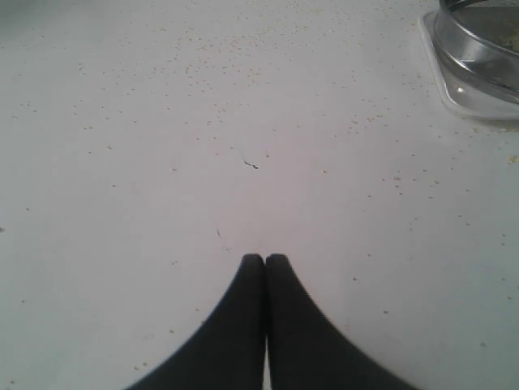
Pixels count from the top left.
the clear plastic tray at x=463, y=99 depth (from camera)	35.6 centimetres
